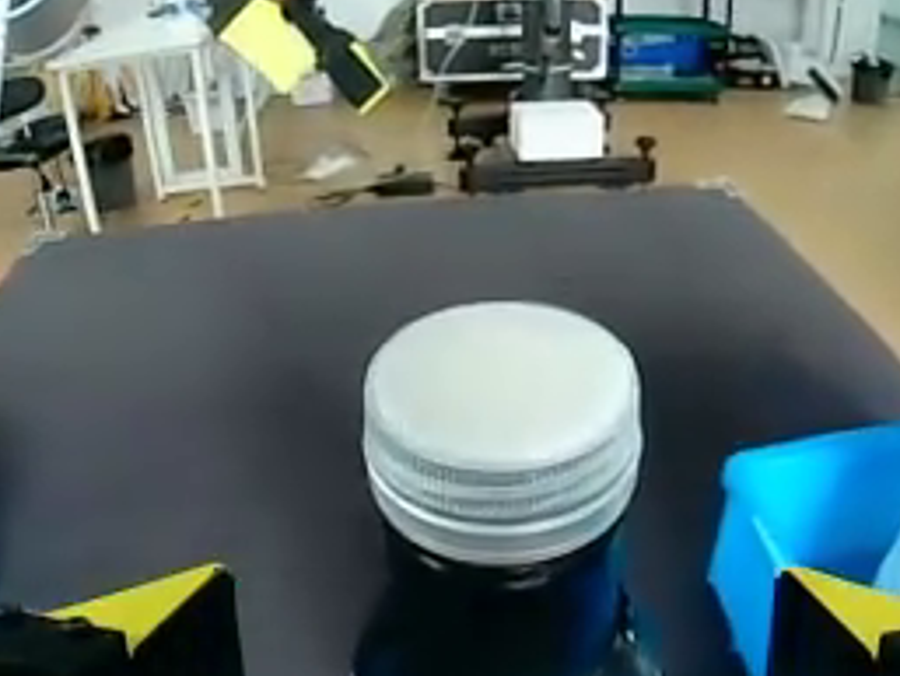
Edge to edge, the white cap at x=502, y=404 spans 37 millimeters.
